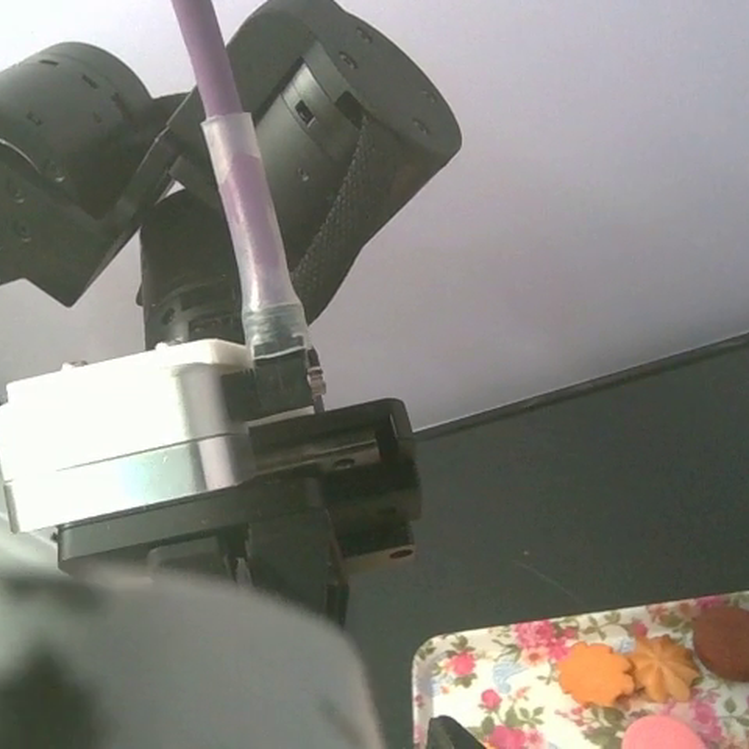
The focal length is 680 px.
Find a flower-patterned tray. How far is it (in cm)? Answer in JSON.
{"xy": [482, 671], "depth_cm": 45.8}
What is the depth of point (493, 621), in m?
0.485
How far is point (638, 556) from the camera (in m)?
0.484
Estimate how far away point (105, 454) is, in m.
0.120
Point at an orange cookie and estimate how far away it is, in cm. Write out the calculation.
Position in the image: (593, 667)
Edges: (559, 671), (630, 677)
Size in the image = sqrt((630 - 559)^2 + (677 - 671)^2) = 71 px
True size: about 4.2 cm
Depth = focal length * true size / size in the image = 680 * 4.2 / 71 = 40.2 cm
